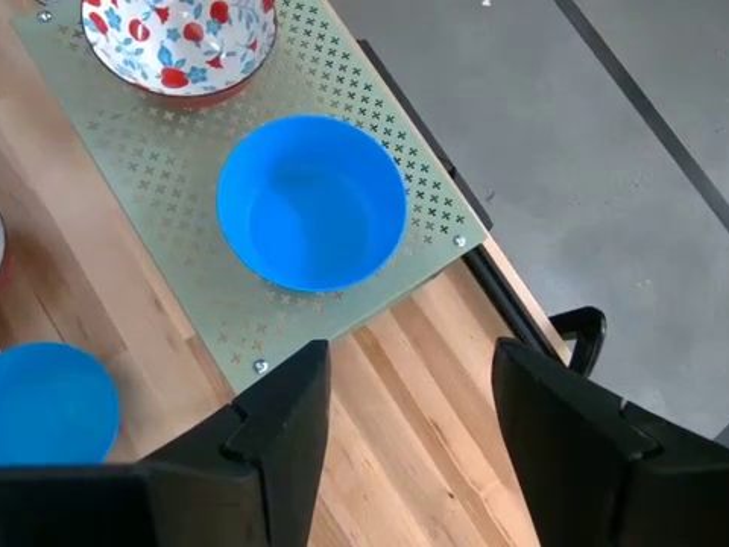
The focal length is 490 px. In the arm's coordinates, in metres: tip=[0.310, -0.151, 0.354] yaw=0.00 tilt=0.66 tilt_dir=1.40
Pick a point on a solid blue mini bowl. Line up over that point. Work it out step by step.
Solid blue mini bowl: pixel (32, 417)
Where the gripper would land: (328, 406)
Error right in the image ≈ -0.247 m
Error up in the image ≈ -0.012 m
Image right, in the arm's axes = (cos(yaw), sin(yaw)) = (cos(0.00), sin(0.00)) = (1.000, 0.000)
Image up, in the arm's axes = (-sin(yaw), cos(yaw)) = (0.000, 1.000)
Move = error right × image right + error up × image up = -0.247 × (1.000, 0.000) + (-0.012) × (0.000, 1.000) = (-0.247, -0.012) m
New position = tip + move = (0.310, -0.151) + (-0.247, -0.012) = (0.063, -0.163) m
Length of the move = √((-0.247)² + (-0.012)²) = 0.247 m
Lined up to begin with (within 0.02 m)? 0.247 ≥ 0.02, so no
